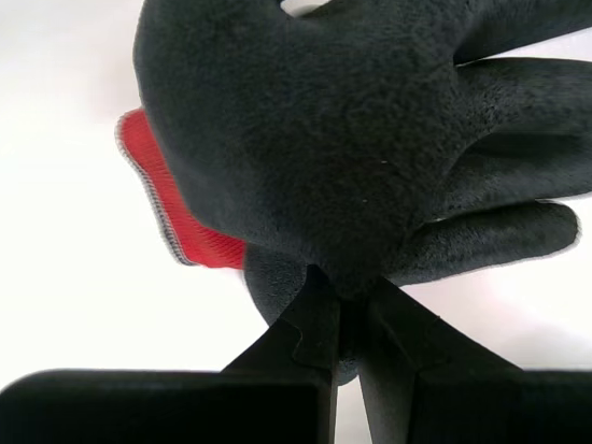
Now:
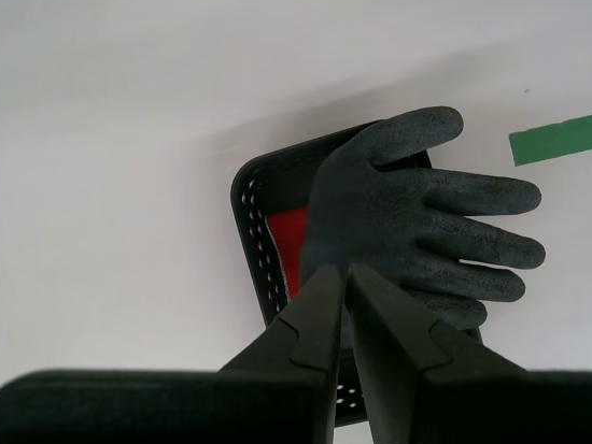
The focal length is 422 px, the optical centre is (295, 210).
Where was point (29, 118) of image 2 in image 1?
out of view
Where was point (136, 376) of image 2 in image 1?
on the gripper
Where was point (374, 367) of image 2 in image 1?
on the gripper
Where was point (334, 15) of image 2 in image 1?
out of view
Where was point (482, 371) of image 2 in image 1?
on the gripper
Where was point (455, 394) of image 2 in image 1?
on the gripper
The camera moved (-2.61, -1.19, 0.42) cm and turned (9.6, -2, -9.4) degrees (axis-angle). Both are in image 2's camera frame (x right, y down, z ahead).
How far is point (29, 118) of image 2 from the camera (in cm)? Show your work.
Same point in image 1: out of view, so can't triangulate
Estimated depth ≈ 37.7 cm
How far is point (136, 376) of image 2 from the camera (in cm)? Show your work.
Same point in image 1: it moves with the camera, so can't triangulate
Estimated depth ≈ 3.4 cm
